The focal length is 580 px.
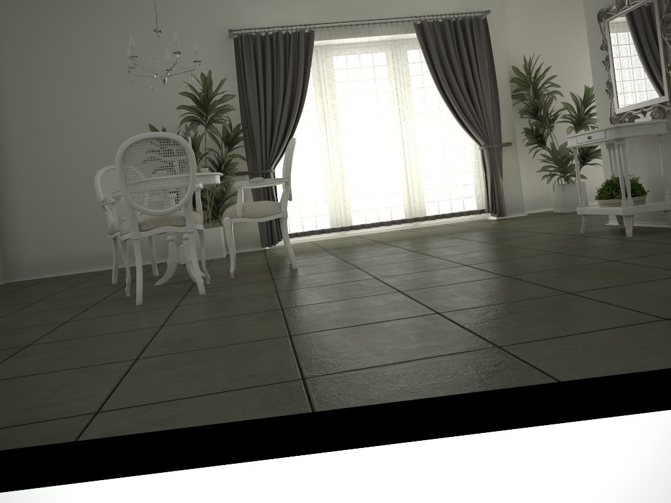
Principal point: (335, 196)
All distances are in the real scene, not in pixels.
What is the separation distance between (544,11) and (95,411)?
26.1ft

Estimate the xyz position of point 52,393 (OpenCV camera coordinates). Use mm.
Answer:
(-920, 638, 1878)

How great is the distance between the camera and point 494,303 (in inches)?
96.0

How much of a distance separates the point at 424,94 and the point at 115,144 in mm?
3852

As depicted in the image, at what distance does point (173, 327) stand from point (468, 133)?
529 centimetres

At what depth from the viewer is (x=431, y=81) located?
7.41 meters

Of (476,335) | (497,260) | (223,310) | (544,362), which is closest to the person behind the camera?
(544,362)

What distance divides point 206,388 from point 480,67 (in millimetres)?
6373

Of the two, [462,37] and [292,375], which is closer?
[292,375]

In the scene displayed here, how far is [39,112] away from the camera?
6747mm

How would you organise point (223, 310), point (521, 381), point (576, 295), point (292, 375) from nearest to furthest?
1. point (521, 381)
2. point (292, 375)
3. point (576, 295)
4. point (223, 310)

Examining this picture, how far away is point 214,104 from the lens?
6358 millimetres

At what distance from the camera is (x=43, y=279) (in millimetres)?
6413

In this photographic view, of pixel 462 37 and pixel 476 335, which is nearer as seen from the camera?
pixel 476 335

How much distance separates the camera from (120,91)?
6.88 metres

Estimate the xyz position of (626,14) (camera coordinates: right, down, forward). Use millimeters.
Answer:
(2276, -1429, 4520)

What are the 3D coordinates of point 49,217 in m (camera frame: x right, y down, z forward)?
(-3.33, 0.24, 6.74)

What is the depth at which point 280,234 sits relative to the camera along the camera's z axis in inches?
266

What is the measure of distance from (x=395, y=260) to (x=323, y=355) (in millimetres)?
2479

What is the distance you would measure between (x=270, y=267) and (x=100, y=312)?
65.5 inches

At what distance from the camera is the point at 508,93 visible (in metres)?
7.59

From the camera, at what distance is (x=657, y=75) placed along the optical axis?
4267mm

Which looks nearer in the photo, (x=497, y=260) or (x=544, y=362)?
(x=544, y=362)
